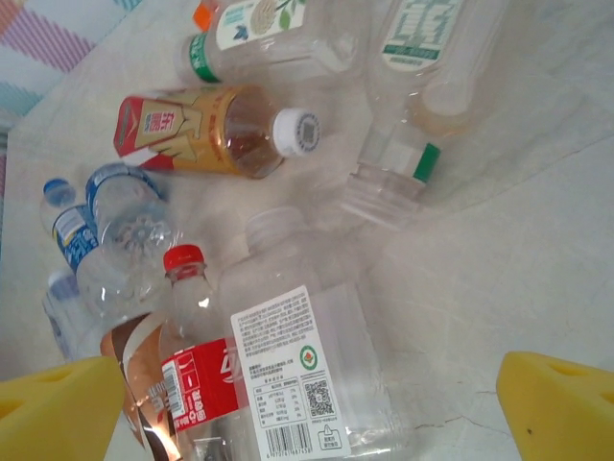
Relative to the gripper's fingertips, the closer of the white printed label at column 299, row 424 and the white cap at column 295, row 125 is the white printed label.
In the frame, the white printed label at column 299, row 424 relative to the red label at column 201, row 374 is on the right.
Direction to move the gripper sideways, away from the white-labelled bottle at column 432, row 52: left.
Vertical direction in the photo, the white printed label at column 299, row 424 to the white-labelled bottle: up.
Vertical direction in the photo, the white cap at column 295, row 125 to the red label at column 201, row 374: down.
